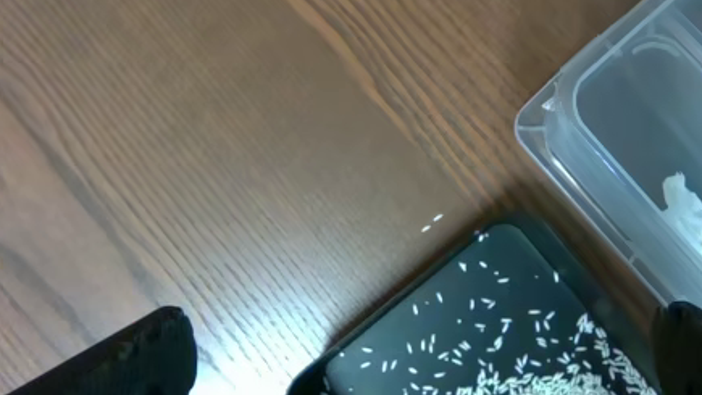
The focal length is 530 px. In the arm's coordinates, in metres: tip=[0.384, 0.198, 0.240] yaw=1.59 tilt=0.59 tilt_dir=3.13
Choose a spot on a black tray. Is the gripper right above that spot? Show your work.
Black tray: at (515, 273)
Where the gripper would land: (409, 247)
Error right in the image ≈ 0.068 m
Error up in the image ≈ -0.015 m
Image right, in the arm's axes = (cos(yaw), sin(yaw)) = (cos(1.59), sin(1.59)) = (-0.019, 1.000)
Image up, in the arm's axes = (-sin(yaw), cos(yaw)) = (-1.000, -0.019)
Move = error right · image right + error up · image up = 0.068 · (-0.019, 1.000) + (-0.015) · (-1.000, -0.019) = (0.014, 0.068) m
Goal = tip + move = (0.384, 0.198) + (0.014, 0.068) = (0.398, 0.266) m
Length of the move = √(0.014² + 0.068²) = 0.069 m
Lined up (within 0.02 m)? 0.069 ≥ 0.02, so no
